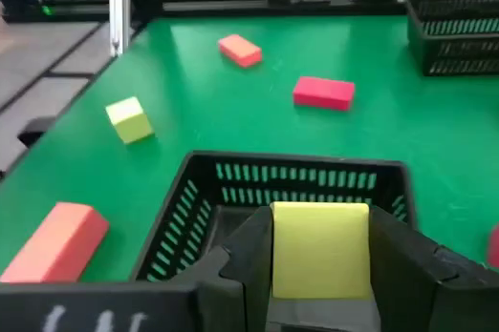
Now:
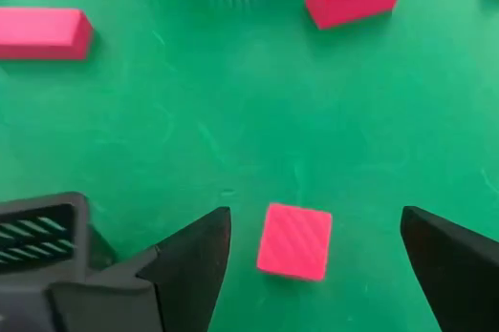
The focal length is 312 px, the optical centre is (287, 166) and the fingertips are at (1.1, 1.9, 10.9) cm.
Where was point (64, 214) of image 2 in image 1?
[385, 175]
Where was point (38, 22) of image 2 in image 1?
[331, 87]
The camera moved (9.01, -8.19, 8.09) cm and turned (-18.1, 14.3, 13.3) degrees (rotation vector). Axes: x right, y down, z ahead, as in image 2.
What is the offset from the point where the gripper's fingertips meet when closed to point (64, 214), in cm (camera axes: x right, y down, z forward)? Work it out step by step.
Match in image 1: (385, 175)
Lens distortion: small
Without the rotation = (385, 175) rotated by (18.1, -14.3, -13.3) degrees = (295, 62)
Shift in x = 295 − 64 = 231 px
Pixels from centre = 295 − 287 = 8 px
Depth = (focal length × move right − pixels from centre × move ahead) / shift = (312 × 9.01 − 8 × 8.09) / 231 = (2811.12 − 64.72) / 231 = 2746.4 / 231 = 11.9 cm
Right of the camera = (x − centre x) × depth / focal length = (64 − 287) × 11.9 / 312 = -8.5 cm
Down from the camera = (y − centre y) × depth / focal length = (214 − 166) × 11.9 / 312 = 1.8 cm
From the fingertips = (right, down, depth) − fingertips = (-8.5, 1.8, 11.9) − (1.1, 1.9, 10.9) = (-9.6, -0.1, 1.0) cm
If I closed now, would that point be between the fingertips? no
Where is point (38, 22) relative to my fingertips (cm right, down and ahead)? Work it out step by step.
Match in image 1: (331, 87)
Lens distortion: small
Without the rotation = (331, 87) rotated by (18.1, -14.3, -13.3) degrees = (218, -31)
Shift in x = 218 − 38 = 180 px
Pixels from centre = 218 − 287 = -69 px
Depth = (focal length × move right − pixels from centre × move ahead) / shift = (312 × 9.01 − (-69) × 8.09) / 180 = (2811.12 − (-558.21)) / 180 = 3369.33 / 180 = 18.7 cm
Right of the camera ≈ -15.1 cm
Down from the camera ≈ -8.8 cm
From the fingertips = (right, down, depth) − fingertips = (-15.1, -8.8, 18.7) − (1.1, 1.9, 10.9) = (-16.2, -10.7, 7.8) cm
If I closed now, would that point be between the fingertips? no
